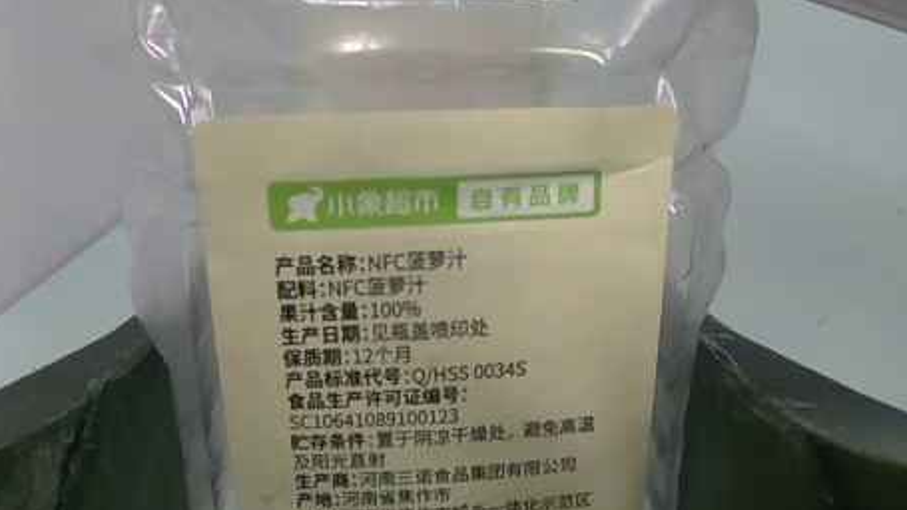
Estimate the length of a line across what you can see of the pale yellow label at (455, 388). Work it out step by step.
True size ≈ 5.3 cm
Edge pixels: (225, 392), (652, 386)
Size in the image = √((652 - 225)² + (392 - 386)²) = 427 px
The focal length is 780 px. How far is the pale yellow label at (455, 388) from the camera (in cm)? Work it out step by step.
Distance from the camera = focal length × true size / size in the image = 780 × 5.3 / 427 = 9.7 cm
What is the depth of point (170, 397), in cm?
10.7
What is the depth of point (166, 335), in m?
0.10
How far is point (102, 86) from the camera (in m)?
0.70
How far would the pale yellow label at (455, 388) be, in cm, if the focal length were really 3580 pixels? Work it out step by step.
Distance from the camera = focal length × true size / size in the image = 3580 × 5.3 / 427 = 44.4 cm
